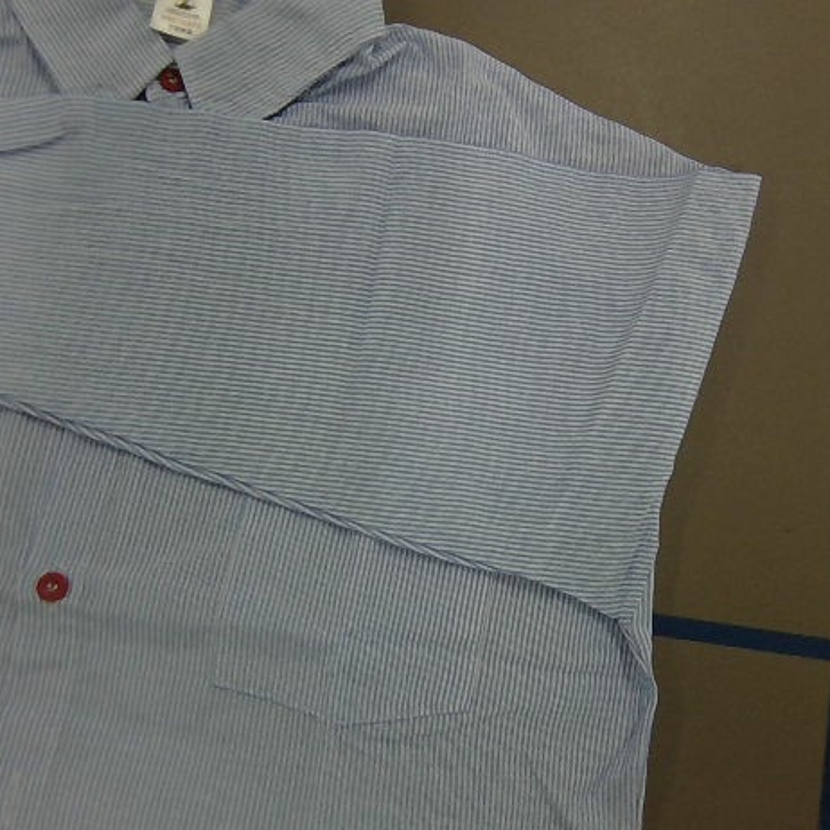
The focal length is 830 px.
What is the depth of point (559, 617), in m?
0.374
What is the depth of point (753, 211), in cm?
41.2
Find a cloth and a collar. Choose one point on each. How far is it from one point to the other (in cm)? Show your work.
Cloth: at (311, 351), depth ≈ 38.1 cm
Collar: at (259, 54), depth ≈ 39.4 cm
Gap in the image plane ≈ 14.5 cm
Depth gap = 39.4 - 38.1 = 1.3 cm
Distance = √(gap in the image plane² + depth gap²) = √(14.5² + 1.3²) = 14.6 cm
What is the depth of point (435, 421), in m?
0.379
